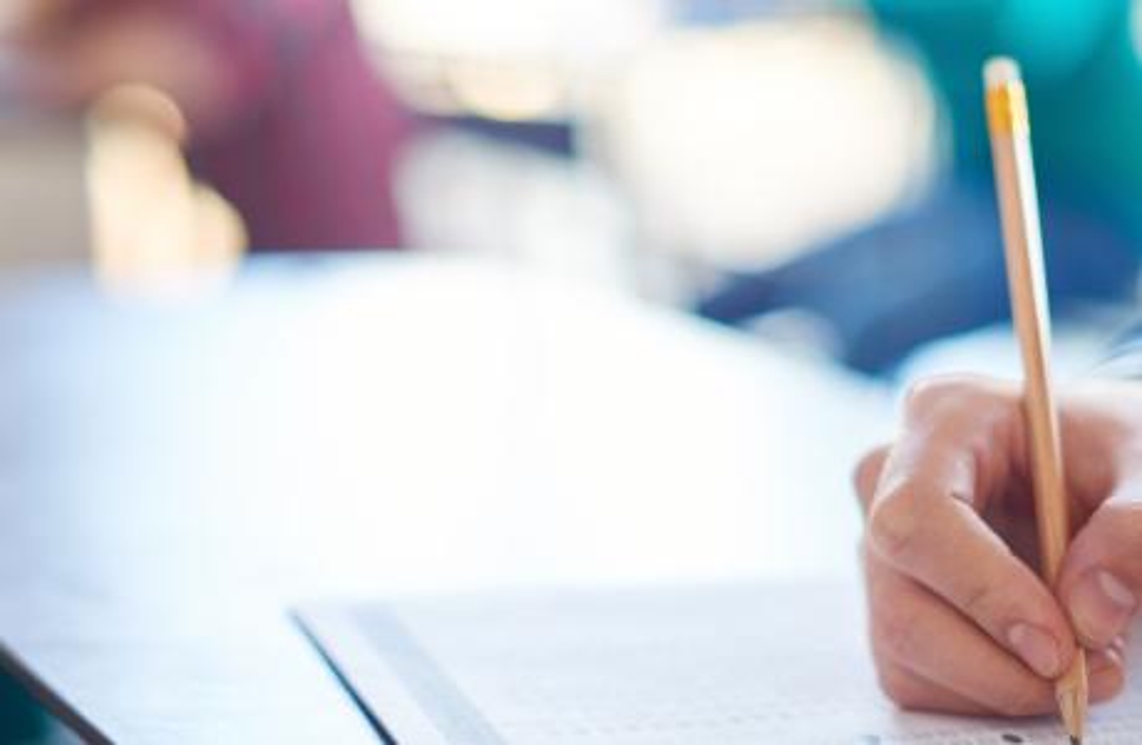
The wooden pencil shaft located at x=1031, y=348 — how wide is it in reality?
0.7 centimetres
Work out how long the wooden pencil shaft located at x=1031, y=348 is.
17.5 centimetres
